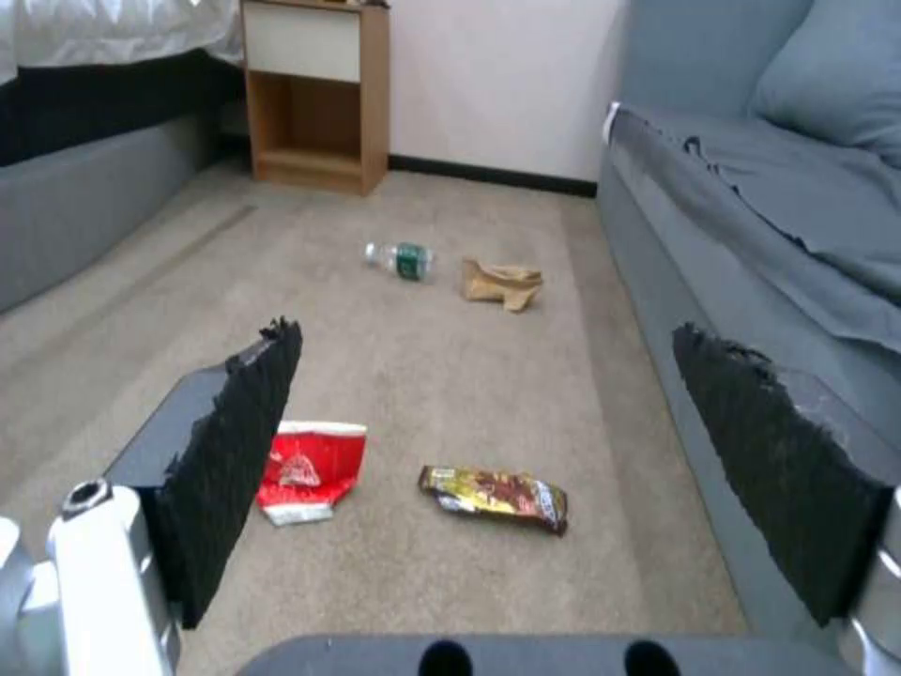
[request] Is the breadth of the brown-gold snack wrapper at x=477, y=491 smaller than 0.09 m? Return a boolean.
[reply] True
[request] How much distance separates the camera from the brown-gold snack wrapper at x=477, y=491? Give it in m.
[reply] Around 0.600 m.
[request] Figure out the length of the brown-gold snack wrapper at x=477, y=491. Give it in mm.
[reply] Around 200 mm.
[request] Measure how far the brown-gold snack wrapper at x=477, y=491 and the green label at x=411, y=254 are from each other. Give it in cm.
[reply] Around 57.9 cm.
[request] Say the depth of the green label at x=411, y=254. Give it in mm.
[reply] Around 1078 mm.
